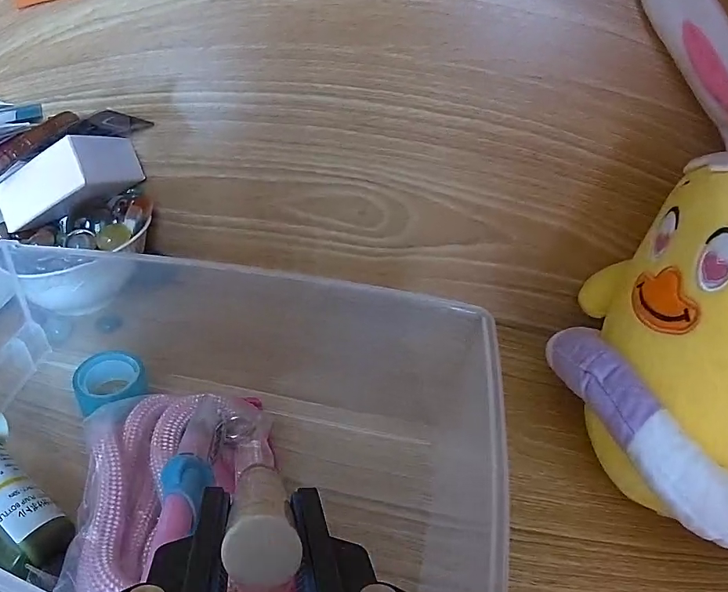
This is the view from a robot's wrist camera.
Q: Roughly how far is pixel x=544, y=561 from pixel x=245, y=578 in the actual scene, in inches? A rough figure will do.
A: 6
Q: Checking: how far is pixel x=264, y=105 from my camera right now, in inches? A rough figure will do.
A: 11
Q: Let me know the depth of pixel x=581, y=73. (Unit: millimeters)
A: 235
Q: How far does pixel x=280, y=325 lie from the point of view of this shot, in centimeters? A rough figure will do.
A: 22
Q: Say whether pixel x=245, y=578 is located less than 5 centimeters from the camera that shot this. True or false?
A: False.
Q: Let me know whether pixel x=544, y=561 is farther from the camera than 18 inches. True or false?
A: False.
